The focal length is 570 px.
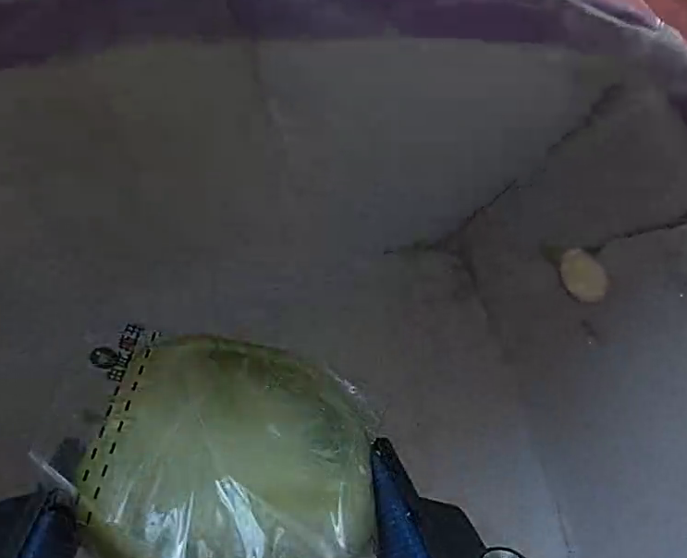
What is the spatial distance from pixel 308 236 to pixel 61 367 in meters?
0.08

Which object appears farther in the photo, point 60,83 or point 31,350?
point 31,350

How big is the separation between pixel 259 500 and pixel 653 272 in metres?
0.12

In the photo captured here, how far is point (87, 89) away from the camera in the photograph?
7.8 cm

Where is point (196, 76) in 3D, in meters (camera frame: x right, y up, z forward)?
(-0.022, 0.033, 0.085)

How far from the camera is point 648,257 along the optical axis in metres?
0.14

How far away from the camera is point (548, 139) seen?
143mm

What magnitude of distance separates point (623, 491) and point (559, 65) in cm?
12.7

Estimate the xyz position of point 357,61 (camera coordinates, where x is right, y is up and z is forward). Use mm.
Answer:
(4, 38, 94)

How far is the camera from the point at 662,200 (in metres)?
0.13

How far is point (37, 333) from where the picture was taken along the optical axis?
0.482 feet

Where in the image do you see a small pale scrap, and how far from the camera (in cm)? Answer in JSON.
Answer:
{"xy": [582, 277], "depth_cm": 16.2}

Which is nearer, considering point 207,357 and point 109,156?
point 109,156

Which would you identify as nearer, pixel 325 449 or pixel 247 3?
pixel 247 3

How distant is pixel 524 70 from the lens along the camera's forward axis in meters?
0.11

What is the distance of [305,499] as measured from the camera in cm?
9.6

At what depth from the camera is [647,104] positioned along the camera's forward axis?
0.386ft

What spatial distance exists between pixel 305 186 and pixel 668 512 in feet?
0.47

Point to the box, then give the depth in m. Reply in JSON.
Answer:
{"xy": [407, 5], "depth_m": 0.086}
